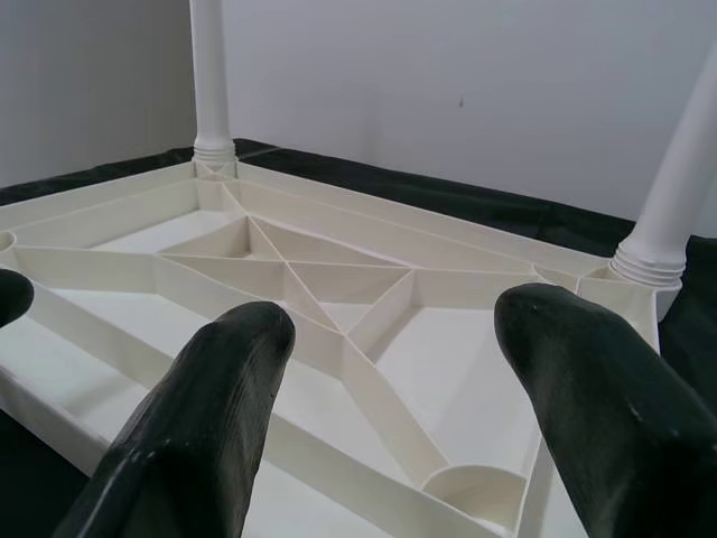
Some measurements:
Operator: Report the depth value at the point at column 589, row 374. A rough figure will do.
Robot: 7 centimeters.
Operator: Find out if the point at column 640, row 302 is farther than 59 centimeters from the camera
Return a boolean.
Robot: False
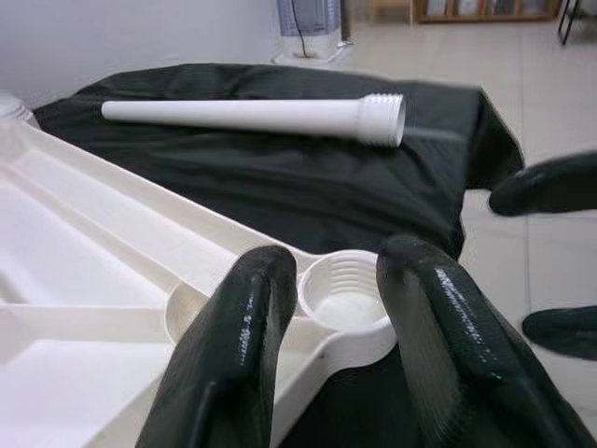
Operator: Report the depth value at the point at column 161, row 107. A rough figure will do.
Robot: 43 centimeters.
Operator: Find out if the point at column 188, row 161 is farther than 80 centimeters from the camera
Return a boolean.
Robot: False
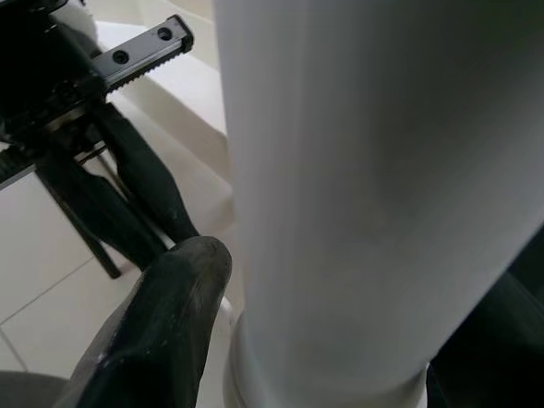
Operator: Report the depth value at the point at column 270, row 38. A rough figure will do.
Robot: 5 centimeters.
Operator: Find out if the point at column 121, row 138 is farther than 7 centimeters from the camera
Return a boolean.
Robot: True
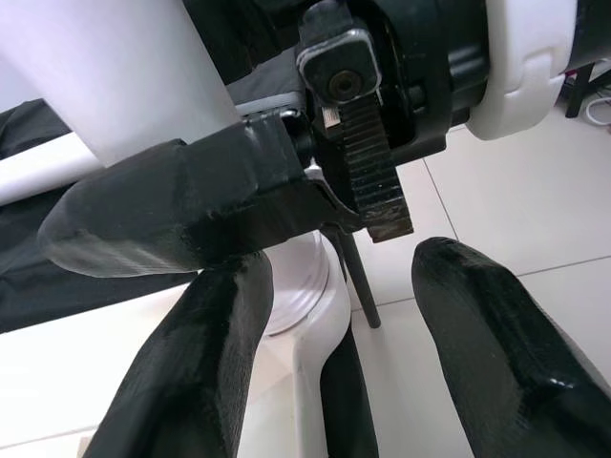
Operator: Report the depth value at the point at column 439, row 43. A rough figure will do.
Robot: 7 centimeters.
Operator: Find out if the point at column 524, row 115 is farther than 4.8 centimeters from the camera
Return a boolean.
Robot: True
